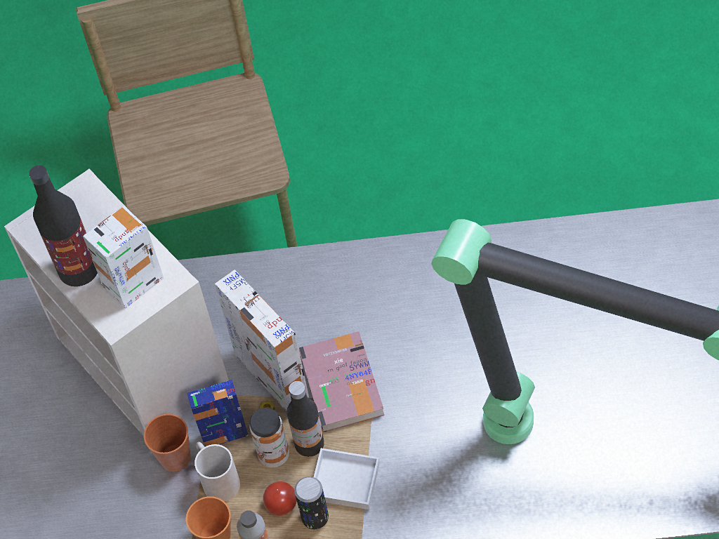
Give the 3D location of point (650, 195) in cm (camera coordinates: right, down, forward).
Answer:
(85.2, -21.7, 445.3)

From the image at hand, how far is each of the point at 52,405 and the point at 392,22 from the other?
2.185 meters

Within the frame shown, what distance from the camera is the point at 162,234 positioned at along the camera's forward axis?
14.786 feet

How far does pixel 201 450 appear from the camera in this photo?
2.940 meters

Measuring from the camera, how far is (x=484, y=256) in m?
2.575

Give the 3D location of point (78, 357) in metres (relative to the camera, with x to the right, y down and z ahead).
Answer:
(-0.587, 0.184, 3.184)

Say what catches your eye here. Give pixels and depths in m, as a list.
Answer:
- bottle (304, 422): 2.915 m

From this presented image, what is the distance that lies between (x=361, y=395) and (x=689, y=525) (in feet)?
2.253

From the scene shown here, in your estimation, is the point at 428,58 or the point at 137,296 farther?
the point at 428,58

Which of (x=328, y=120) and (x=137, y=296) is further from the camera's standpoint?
(x=328, y=120)

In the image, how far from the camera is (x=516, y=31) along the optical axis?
15.864 ft

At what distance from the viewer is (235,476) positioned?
296.2 cm

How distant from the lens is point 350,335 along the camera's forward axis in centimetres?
314.6

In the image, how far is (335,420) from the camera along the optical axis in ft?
9.978

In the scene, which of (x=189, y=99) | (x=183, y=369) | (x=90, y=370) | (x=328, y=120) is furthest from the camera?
(x=328, y=120)

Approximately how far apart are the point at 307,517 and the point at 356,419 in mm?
251

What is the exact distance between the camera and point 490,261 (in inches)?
101.41

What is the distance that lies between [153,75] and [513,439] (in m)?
1.654
